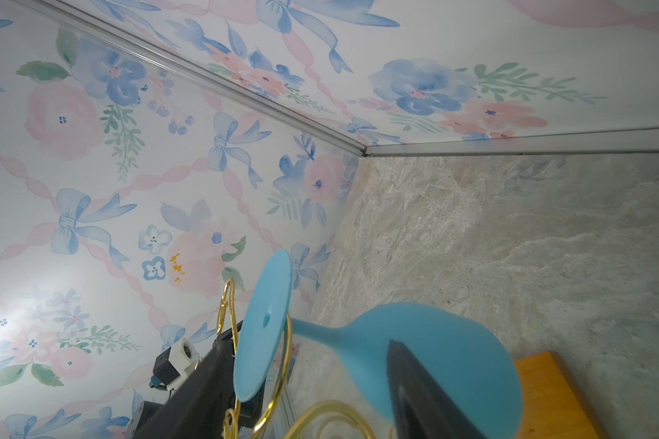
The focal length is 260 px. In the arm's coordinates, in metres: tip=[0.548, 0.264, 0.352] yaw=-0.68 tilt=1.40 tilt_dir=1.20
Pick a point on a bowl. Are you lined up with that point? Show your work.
Bowl: pixel (451, 337)
Spot straight below the gripper: (654, 415)
Offset right in the picture ≈ -0.015 m
Offset up in the picture ≈ 0.028 m
Picture right, in the arm's axes = (cos(yaw), sin(yaw)) = (cos(-0.68), sin(-0.68)) = (0.778, -0.629)
Picture up, in the arm's axes = (-sin(yaw), cos(yaw)) = (0.629, 0.778)
Move = offset right * picture right + offset up * picture up = -0.015 * (0.778, -0.629) + 0.028 * (0.629, 0.778) = (0.006, 0.031) m
Goal = tip + move = (0.548, 0.264) + (0.006, 0.031) = (0.554, 0.295) m
Distance to move = sqrt(0.006^2 + 0.031^2) = 0.032 m
Lined up (within 0.02 m)? 0.032 >= 0.02, so no
